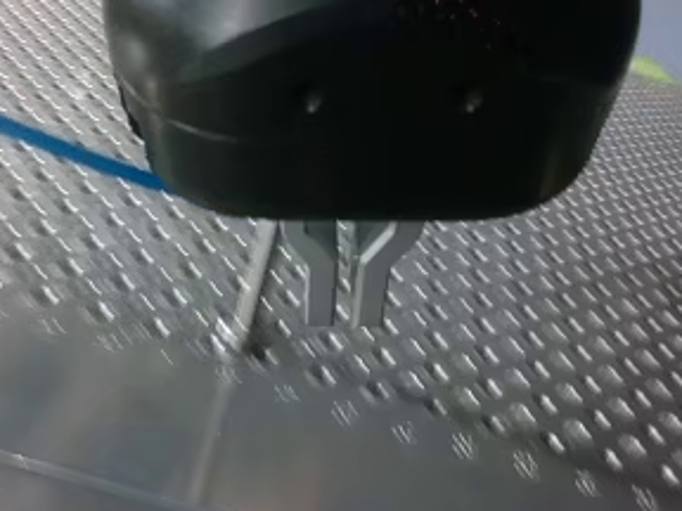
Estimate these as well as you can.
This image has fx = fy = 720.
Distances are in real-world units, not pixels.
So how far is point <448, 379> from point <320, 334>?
Approximately 0.048 m.

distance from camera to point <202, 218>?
The camera is 0.310 m from point <202, 218>.

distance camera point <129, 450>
It's 0.194 m away.

